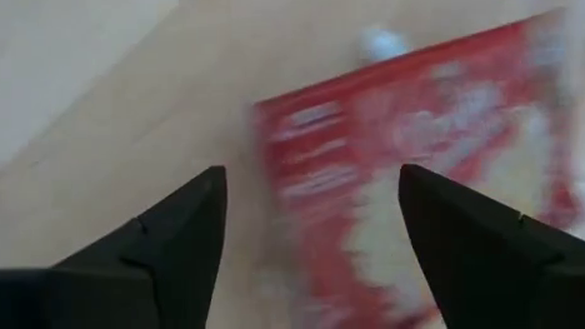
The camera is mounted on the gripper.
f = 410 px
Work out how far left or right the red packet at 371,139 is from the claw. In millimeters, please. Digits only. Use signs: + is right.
25
